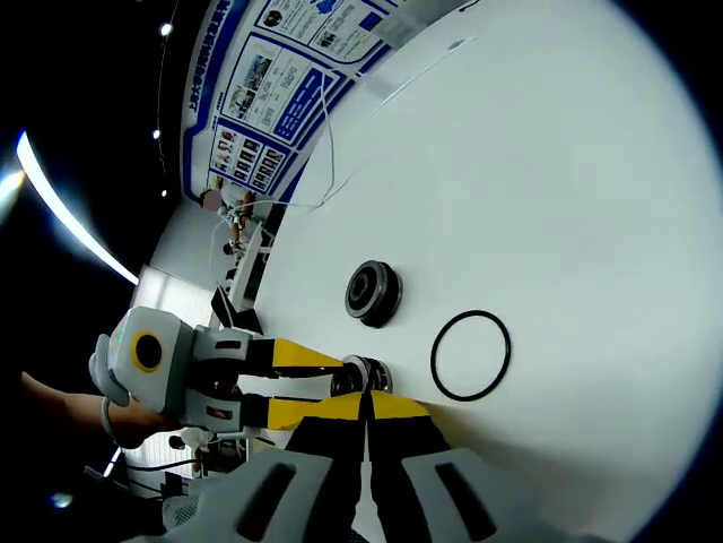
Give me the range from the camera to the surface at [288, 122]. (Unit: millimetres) It's about 2085 millimetres away.
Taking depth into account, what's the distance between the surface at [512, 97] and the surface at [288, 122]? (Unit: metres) The distance is about 2.676 metres.
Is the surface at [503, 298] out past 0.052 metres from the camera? Yes
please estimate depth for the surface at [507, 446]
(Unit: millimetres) Close to 66 millimetres.
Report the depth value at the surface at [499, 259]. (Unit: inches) The surface at [499, 259] sits about 4.1 inches away.
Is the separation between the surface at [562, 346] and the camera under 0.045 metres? No
